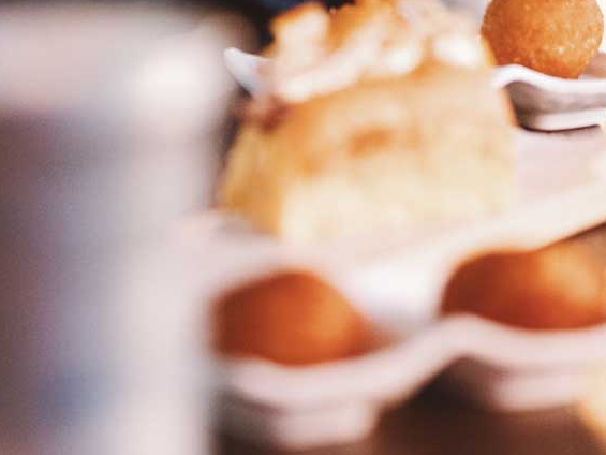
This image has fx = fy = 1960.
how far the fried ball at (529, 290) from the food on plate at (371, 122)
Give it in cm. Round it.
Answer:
Around 7 centimeters
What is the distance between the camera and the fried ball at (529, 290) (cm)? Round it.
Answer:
Around 53 centimeters
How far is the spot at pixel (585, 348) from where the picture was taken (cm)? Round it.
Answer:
Around 51 centimeters
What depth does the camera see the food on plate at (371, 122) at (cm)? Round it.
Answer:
Around 57 centimeters
